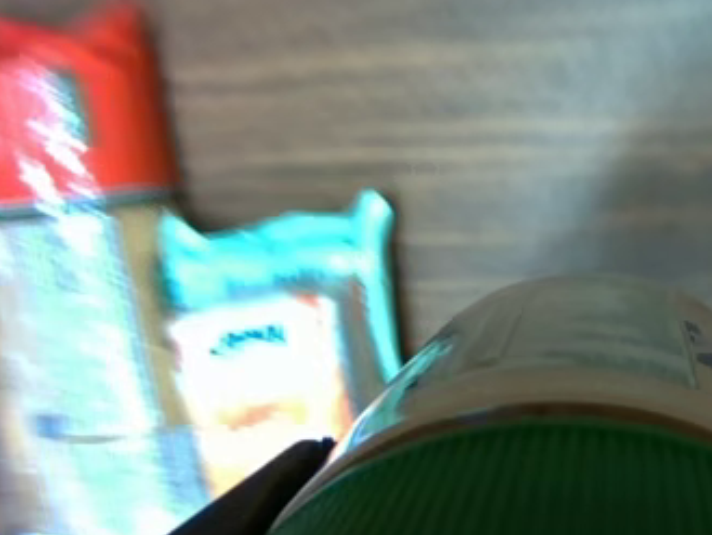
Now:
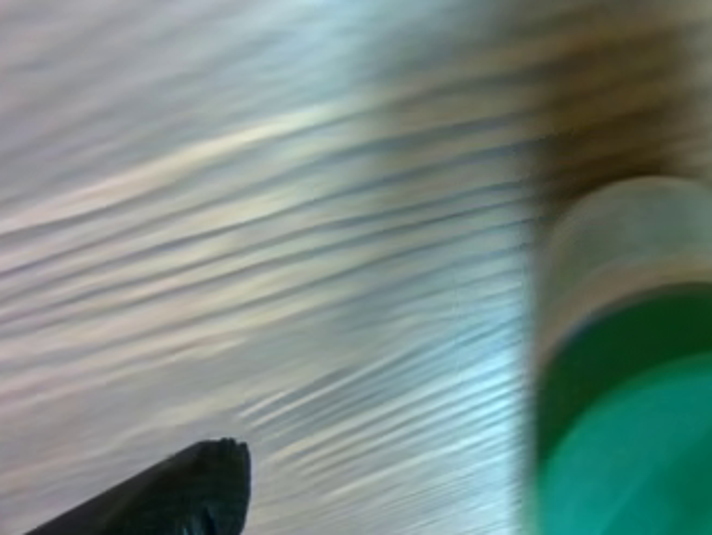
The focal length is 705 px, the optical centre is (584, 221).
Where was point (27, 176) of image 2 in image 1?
out of view
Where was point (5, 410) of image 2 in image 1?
[497, 173]
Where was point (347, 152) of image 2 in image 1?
out of view
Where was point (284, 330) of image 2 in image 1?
out of view
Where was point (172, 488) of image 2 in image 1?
on the gripper
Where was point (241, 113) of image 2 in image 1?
out of view
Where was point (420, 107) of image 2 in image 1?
out of view
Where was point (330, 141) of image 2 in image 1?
out of view
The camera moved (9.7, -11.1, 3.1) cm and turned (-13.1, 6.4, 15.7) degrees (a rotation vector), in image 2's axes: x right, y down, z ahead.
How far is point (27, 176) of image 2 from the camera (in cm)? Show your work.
Same point in image 1: out of view, so can't triangulate
Depth by eye ≈ 17.2 cm
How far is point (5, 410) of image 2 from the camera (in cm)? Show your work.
Same point in image 1: (497, 173)
Lens distortion: too large to triangulate
Depth by eye ≈ 19.7 cm
